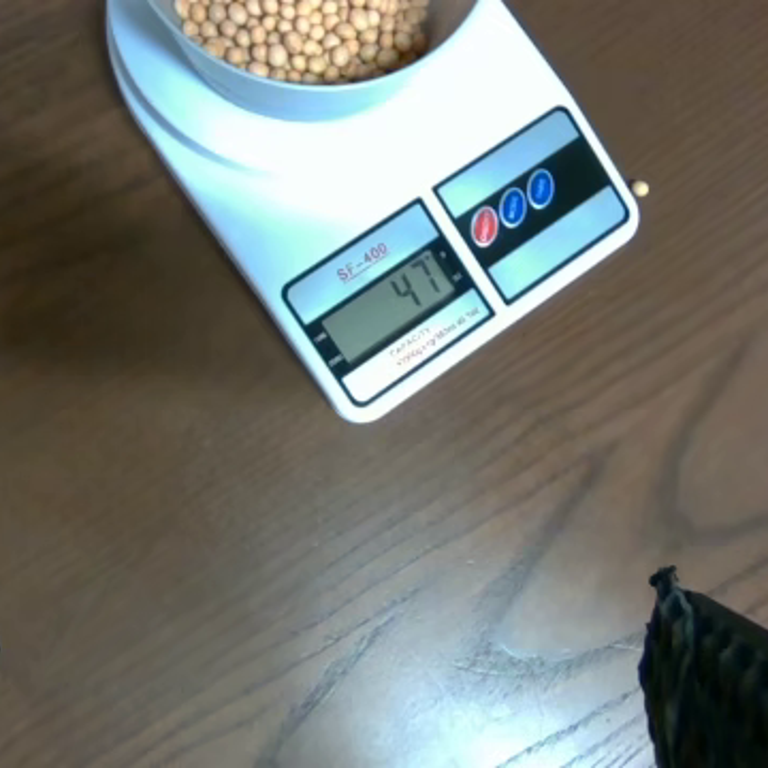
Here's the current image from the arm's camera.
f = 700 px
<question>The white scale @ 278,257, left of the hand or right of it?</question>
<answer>Left</answer>
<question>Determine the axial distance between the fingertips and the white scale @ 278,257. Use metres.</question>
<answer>0.186 metres</answer>
